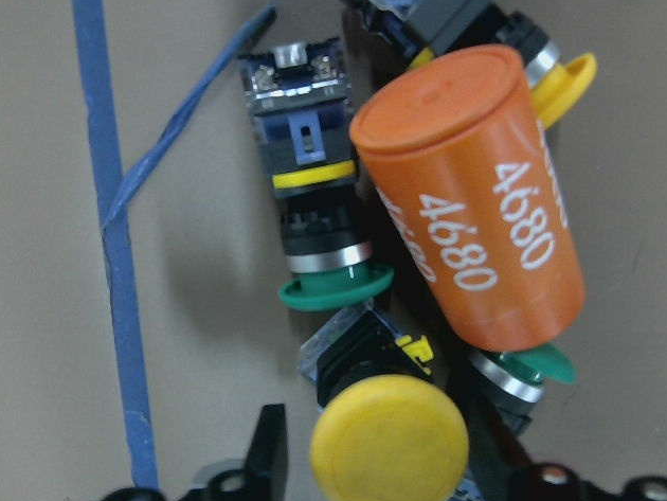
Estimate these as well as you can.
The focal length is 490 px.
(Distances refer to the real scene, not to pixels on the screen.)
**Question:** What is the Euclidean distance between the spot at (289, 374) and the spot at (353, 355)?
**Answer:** 1.9 in

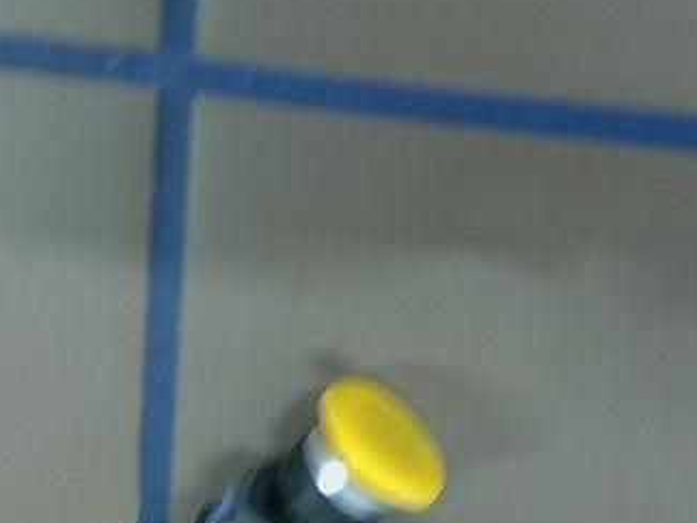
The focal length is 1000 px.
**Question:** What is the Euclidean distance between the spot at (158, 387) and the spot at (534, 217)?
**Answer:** 4.5 in

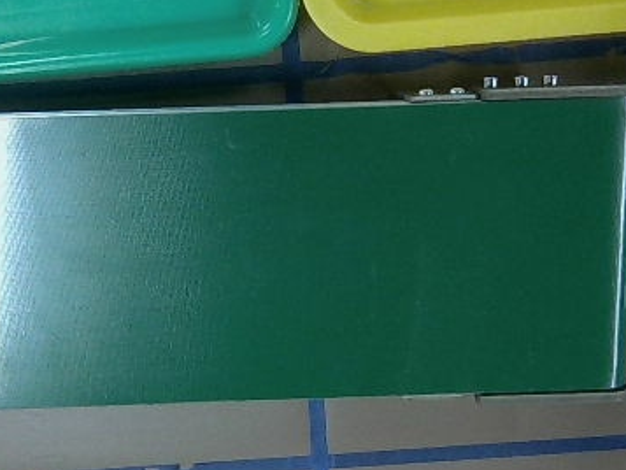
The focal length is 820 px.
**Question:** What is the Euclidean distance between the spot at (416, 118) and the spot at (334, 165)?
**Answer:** 1.8 in

